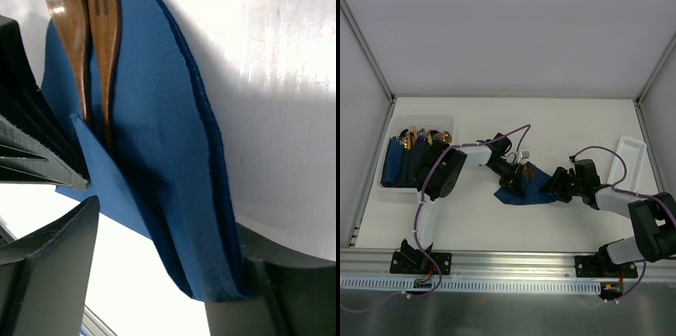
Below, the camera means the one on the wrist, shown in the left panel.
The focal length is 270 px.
Q: How far do I need to slide sideways to line up with the utensils at (101, 57)?
(a) left 2.6 cm (b) right 2.6 cm
A: a
Q: How deep is the utensils at (101, 57) relative to the fingertips, in the gripper's pointing direction?
(a) 3.1 cm (b) 6.6 cm
A: b
